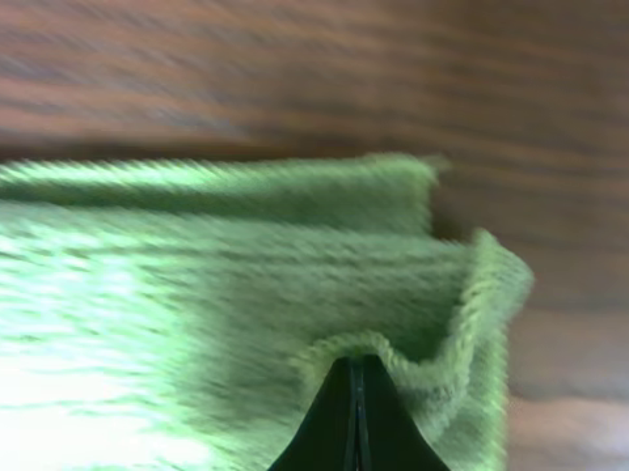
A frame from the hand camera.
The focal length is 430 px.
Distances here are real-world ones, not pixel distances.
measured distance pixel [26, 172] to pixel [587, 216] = 0.13m
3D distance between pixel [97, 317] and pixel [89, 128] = 0.04m
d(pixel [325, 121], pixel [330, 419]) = 0.06m
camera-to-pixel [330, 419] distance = 0.07m
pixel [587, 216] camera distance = 0.11m
